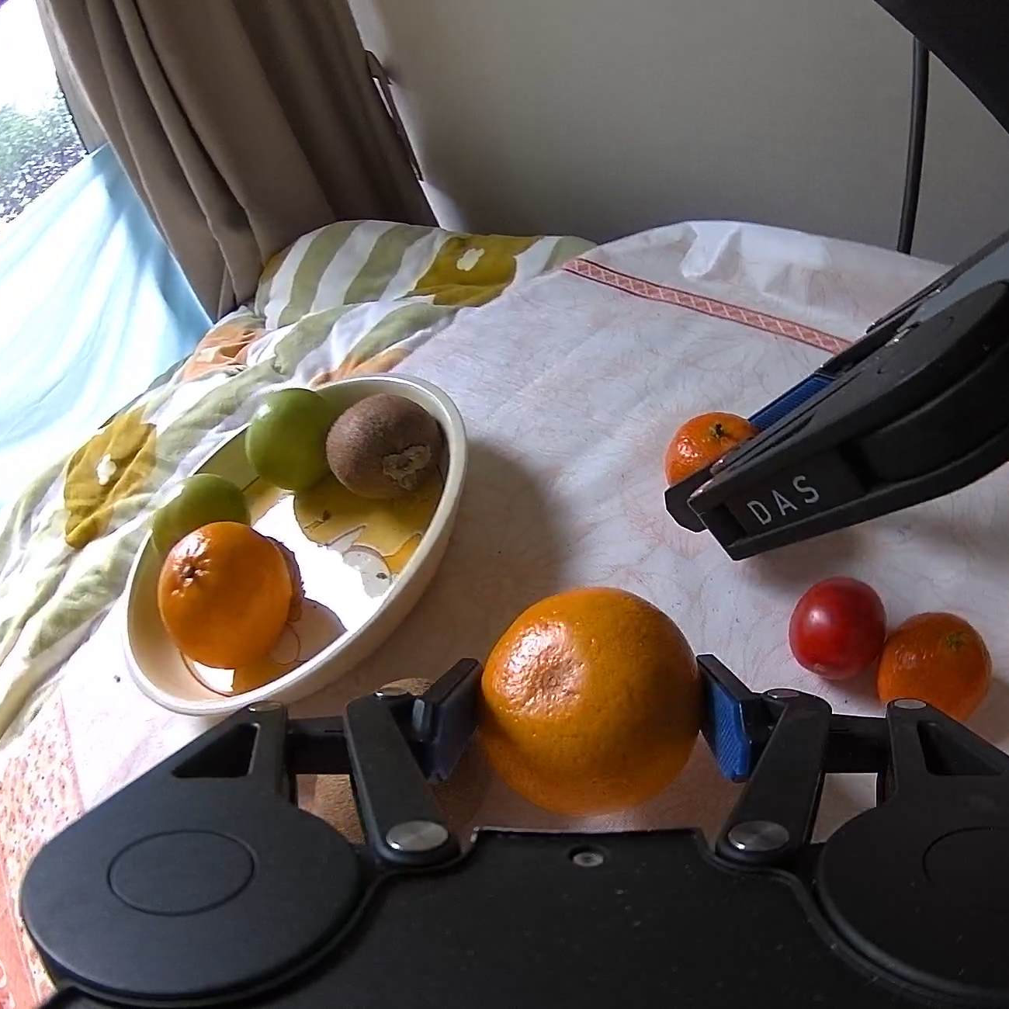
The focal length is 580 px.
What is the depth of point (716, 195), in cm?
77.8
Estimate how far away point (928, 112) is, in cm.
46.3
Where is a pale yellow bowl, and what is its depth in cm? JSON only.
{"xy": [345, 587], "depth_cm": 23.6}
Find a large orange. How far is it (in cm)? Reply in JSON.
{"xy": [590, 688], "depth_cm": 11.8}
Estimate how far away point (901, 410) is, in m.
0.08
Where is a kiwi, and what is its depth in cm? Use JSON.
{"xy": [383, 443], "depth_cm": 23.6}
